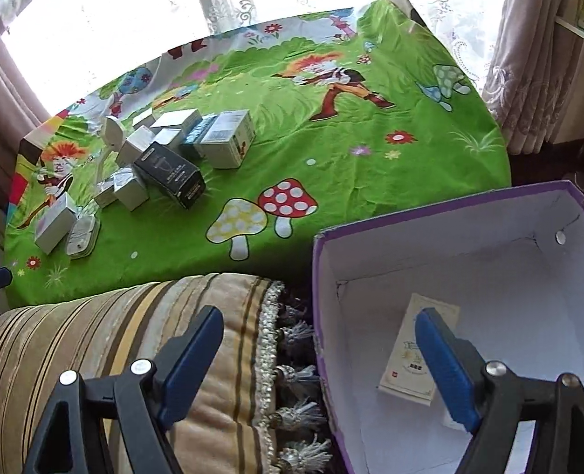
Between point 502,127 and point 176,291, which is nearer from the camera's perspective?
point 176,291

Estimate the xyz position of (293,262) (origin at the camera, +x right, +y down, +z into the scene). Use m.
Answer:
(0.001, 0.023, 0.263)

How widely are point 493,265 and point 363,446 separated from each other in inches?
10.21

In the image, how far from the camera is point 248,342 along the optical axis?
0.180 m

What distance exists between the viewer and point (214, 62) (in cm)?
57.4

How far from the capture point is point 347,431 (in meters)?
0.174

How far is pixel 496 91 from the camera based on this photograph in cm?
69.7

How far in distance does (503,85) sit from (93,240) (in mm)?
1129

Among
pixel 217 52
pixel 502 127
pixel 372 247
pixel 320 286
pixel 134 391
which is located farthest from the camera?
pixel 502 127

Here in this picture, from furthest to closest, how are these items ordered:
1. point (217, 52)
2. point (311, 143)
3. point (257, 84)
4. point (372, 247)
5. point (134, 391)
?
point (217, 52) → point (257, 84) → point (311, 143) → point (372, 247) → point (134, 391)

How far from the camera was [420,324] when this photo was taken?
0.102 metres

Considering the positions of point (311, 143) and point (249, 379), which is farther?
point (311, 143)

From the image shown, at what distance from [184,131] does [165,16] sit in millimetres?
561

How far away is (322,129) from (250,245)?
17.5 centimetres

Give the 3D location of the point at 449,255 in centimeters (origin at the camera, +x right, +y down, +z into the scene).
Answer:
(18.5, 2.3, 30.2)

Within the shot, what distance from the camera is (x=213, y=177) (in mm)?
332

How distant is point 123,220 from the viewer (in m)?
0.334

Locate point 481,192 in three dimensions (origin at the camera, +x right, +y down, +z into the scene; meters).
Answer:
(0.174, -0.040, 0.221)

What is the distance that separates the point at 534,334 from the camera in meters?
0.228

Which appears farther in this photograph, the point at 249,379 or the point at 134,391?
the point at 249,379

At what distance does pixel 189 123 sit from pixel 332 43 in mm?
362

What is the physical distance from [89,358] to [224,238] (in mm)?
169

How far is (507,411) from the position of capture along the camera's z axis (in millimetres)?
46
